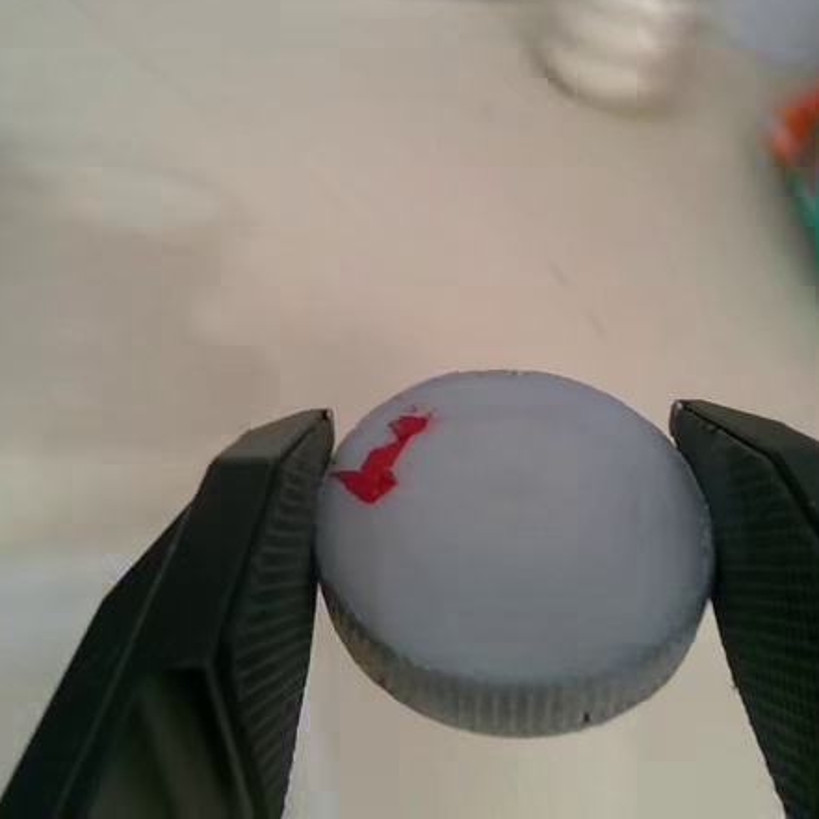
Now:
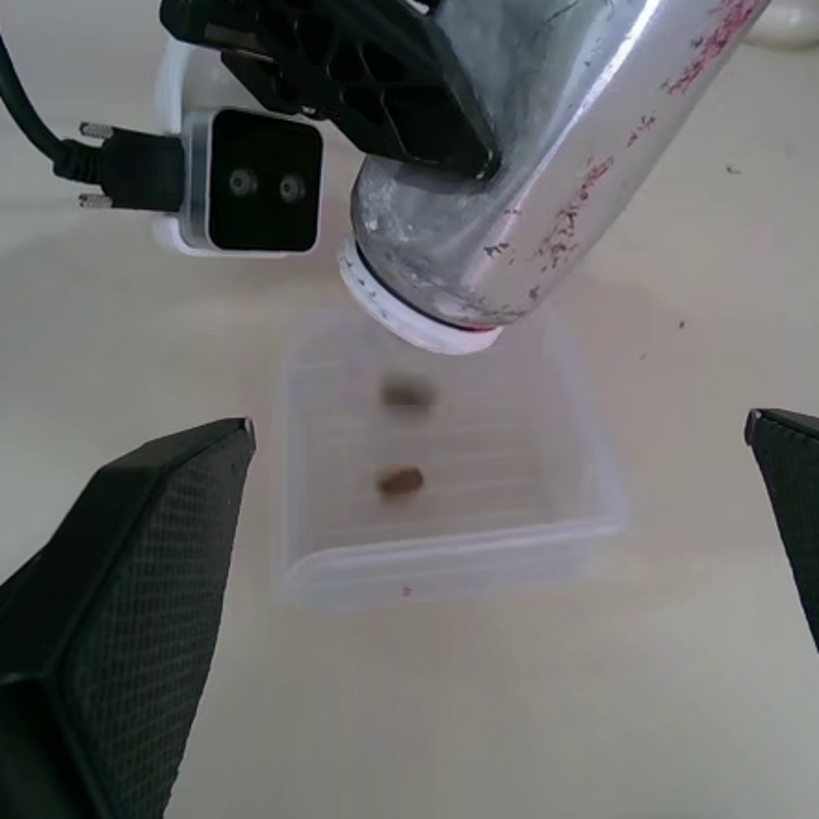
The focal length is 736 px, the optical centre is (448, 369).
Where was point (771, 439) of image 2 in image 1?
on the gripper
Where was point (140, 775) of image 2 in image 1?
on the gripper
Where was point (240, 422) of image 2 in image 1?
on the gripper
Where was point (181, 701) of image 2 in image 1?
on the gripper
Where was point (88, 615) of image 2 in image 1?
on the gripper
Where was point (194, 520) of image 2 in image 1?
on the gripper
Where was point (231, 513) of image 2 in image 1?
on the gripper
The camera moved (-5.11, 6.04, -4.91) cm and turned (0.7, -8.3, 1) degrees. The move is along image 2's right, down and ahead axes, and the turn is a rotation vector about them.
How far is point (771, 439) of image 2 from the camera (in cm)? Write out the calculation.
Match in image 1: it moves with the camera, so can't triangulate
Depth ~ 9.8 cm
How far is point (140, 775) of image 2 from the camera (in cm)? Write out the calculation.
Match in image 1: it moves with the camera, so can't triangulate
Depth ~ 6.5 cm
